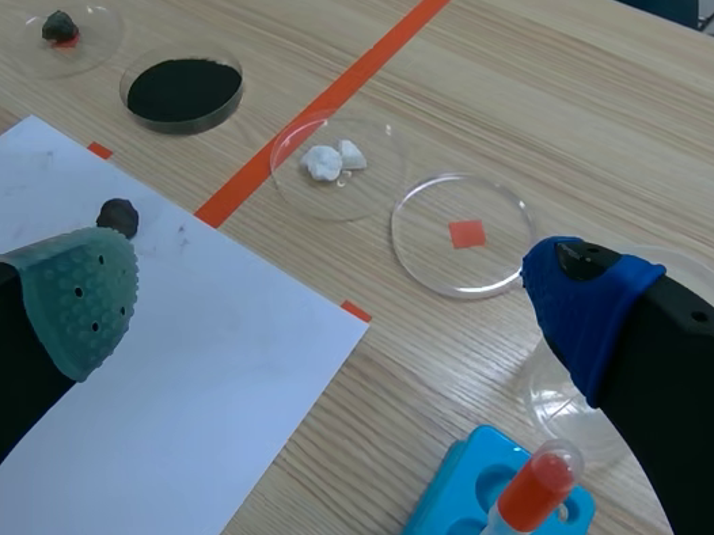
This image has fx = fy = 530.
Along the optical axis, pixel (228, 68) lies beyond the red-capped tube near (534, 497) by 0.296 m.
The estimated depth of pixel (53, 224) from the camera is 0.337 m.
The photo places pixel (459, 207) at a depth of 0.340 m.
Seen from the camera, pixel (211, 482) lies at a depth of 0.263 m.
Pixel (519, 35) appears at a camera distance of 0.423 m.
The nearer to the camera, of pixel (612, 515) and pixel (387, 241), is pixel (612, 515).
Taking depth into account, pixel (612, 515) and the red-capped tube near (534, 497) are 0.187 m apart.
